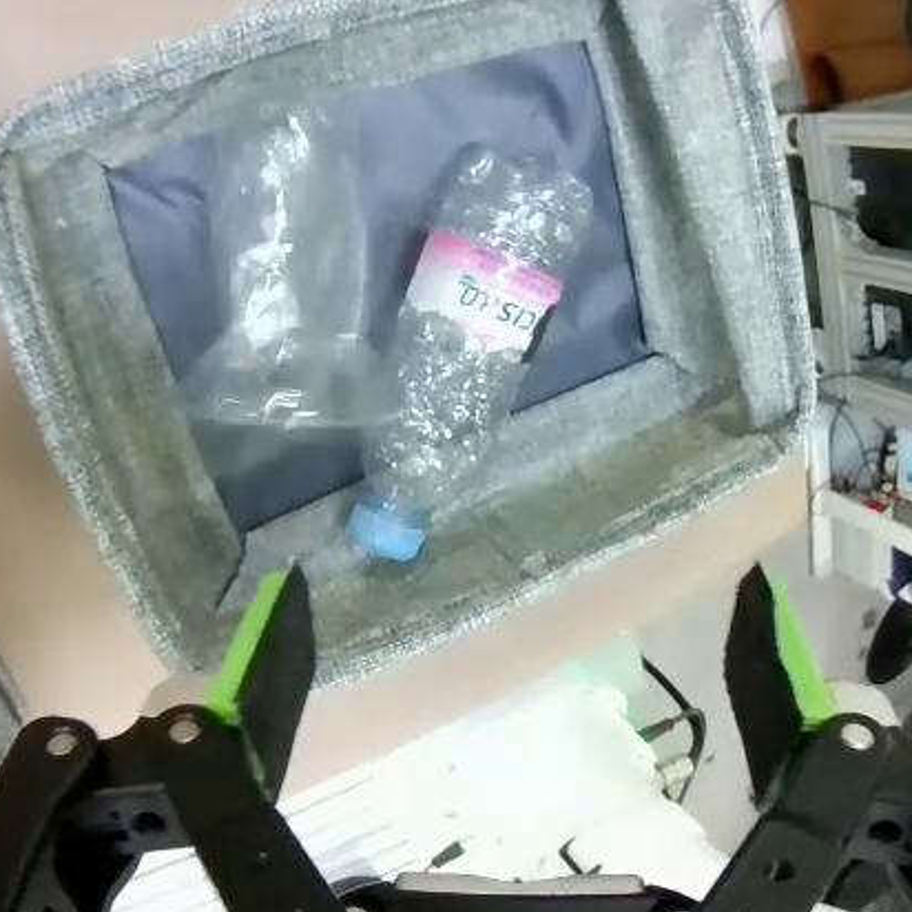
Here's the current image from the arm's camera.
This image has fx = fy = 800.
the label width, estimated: 1.2 inches.
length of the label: 2.1 inches.
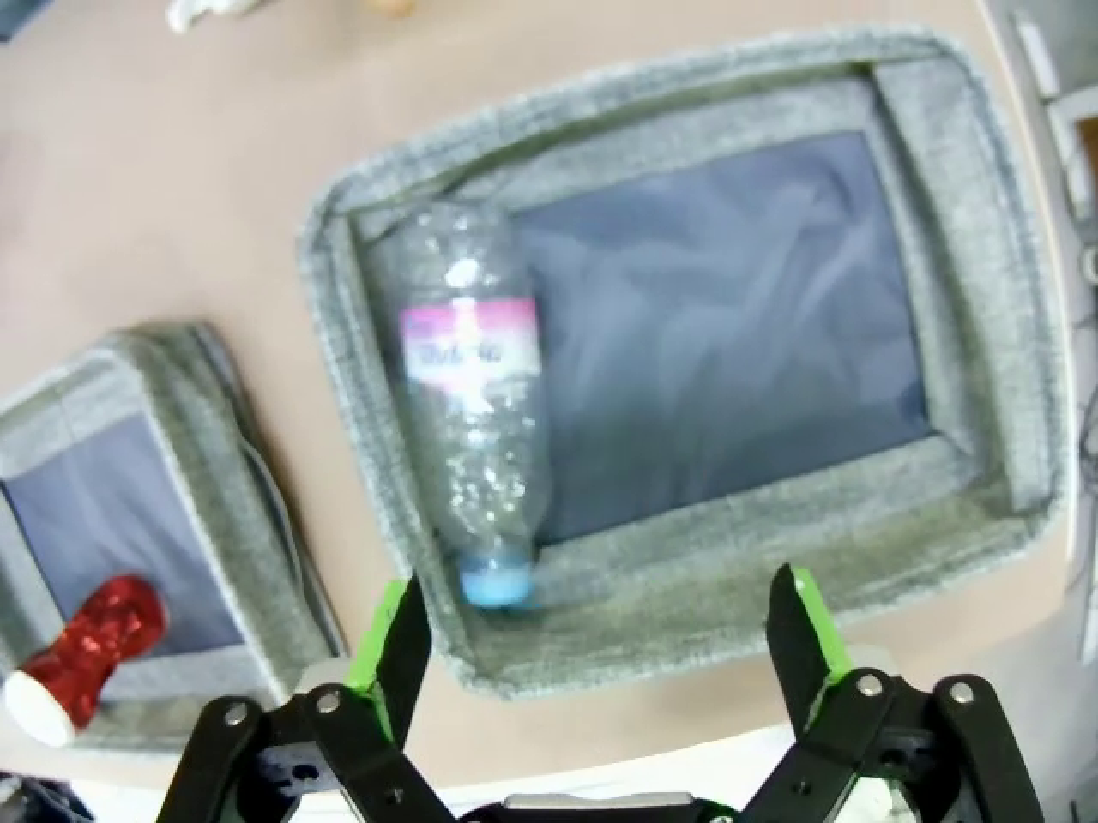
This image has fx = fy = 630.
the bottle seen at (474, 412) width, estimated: 2.3 inches.
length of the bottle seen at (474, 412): 7.3 inches.
